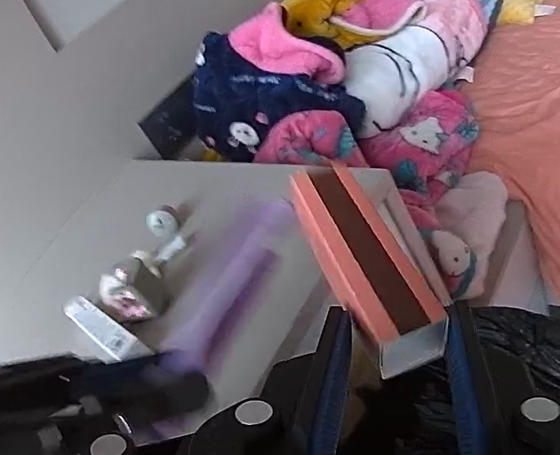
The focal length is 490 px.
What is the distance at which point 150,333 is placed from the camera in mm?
435

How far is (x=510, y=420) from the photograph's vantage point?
7.1cm

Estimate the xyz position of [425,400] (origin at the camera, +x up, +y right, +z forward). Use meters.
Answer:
(-0.190, 0.149, 0.485)

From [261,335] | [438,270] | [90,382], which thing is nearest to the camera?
[90,382]

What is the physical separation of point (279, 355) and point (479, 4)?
915mm

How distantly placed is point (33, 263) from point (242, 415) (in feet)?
2.306

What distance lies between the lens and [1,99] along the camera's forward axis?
60.3 cm

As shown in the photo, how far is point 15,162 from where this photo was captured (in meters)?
0.635

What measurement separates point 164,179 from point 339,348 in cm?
58.1

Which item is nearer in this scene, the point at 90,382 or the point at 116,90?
the point at 90,382

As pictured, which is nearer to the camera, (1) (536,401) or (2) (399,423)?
(1) (536,401)

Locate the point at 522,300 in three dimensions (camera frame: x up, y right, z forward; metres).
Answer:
(-0.130, 0.403, 0.739)

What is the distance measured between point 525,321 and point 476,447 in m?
0.325

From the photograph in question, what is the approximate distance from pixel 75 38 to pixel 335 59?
407 millimetres

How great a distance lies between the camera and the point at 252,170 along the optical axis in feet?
1.778

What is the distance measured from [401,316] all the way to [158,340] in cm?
35.2

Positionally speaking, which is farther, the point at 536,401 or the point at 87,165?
the point at 87,165

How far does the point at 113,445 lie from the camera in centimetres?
7.5

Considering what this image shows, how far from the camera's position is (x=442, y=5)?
851mm

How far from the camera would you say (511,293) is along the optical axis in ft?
2.287

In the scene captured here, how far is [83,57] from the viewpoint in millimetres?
682

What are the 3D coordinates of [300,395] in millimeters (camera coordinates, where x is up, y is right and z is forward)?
(-31, 3, 87)

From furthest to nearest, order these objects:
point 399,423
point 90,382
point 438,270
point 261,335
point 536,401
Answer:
point 438,270, point 399,423, point 261,335, point 90,382, point 536,401
